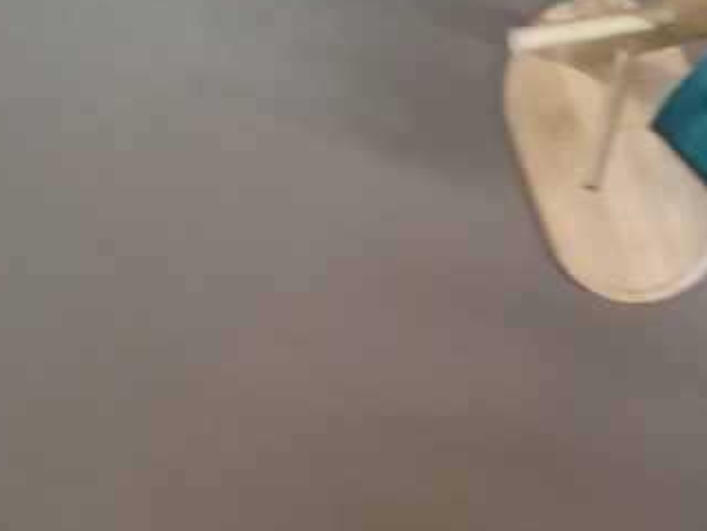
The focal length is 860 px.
d(the tree seen at (617, 206), the spot at (469, 38)) = 6.1 in
Euclidean distance the spot at (635, 377) to the spot at (332, 140) = 11.2 in
camera range to the spot at (520, 178) = 24.1 in
the spot at (469, 38) depth = 23.6 in
